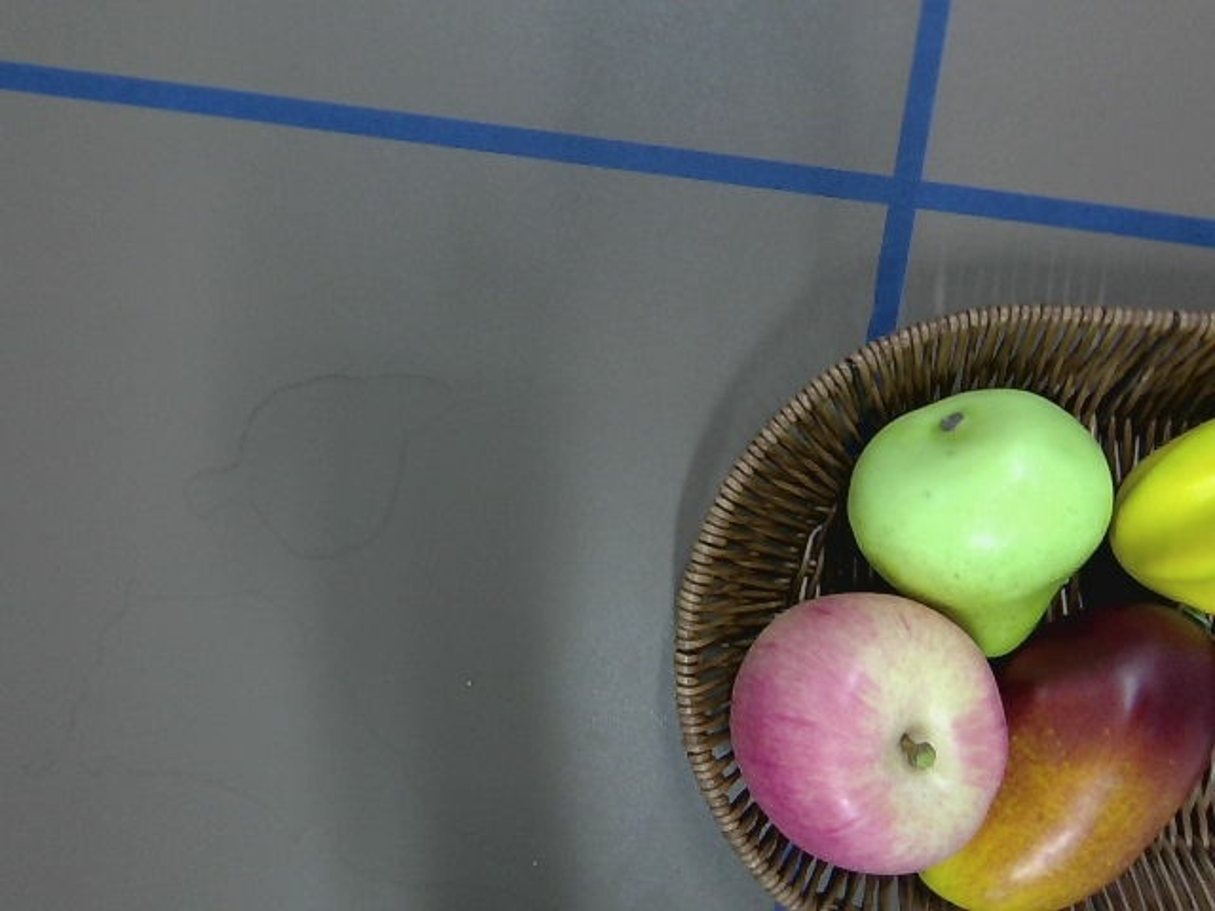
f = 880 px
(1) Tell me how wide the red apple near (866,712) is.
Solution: 3.2in
